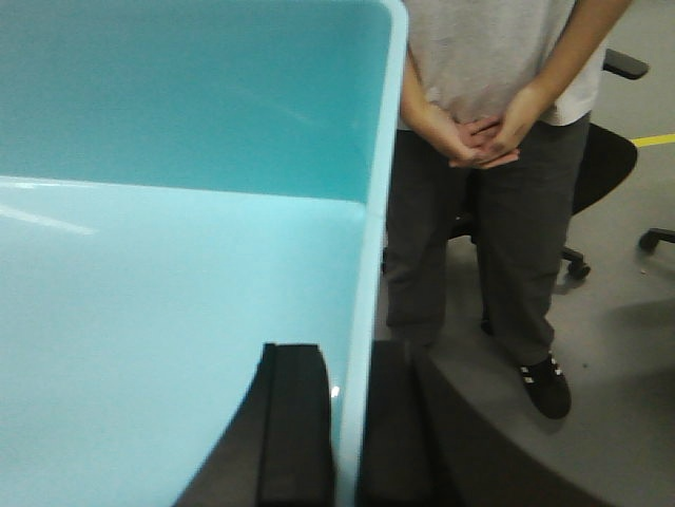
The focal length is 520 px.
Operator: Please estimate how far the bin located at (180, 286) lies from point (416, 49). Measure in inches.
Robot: The estimated distance from point (416, 49) to the bin located at (180, 286) is 24.1 in.
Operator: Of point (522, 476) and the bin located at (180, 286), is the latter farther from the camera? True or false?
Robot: True.
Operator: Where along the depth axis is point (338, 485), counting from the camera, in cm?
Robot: The camera is separated from point (338, 485) by 8.5 cm.
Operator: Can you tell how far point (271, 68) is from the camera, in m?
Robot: In camera coordinates, point (271, 68) has a depth of 0.231 m.
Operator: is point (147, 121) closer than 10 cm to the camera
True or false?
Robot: False.
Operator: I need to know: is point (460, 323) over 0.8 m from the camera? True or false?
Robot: True.
